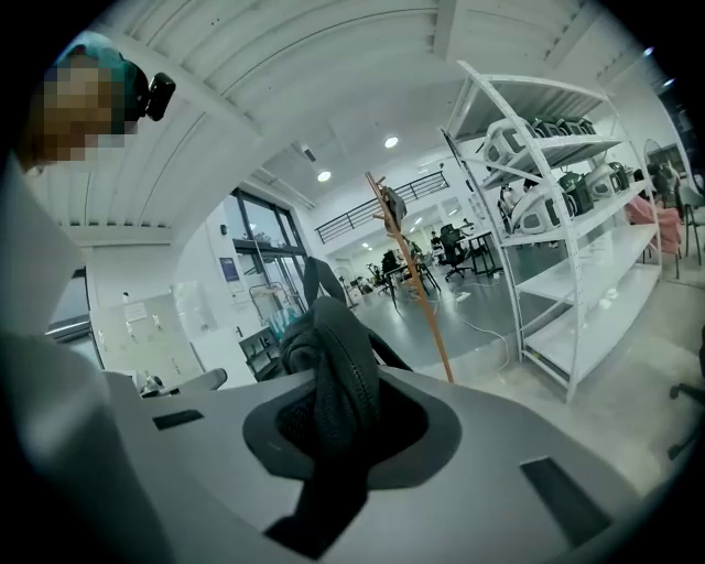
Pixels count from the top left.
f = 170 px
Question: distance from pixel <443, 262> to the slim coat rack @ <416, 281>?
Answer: 302 centimeters

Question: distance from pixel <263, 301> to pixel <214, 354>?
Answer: 193 centimeters

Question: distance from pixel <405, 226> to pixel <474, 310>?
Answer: 514 centimeters

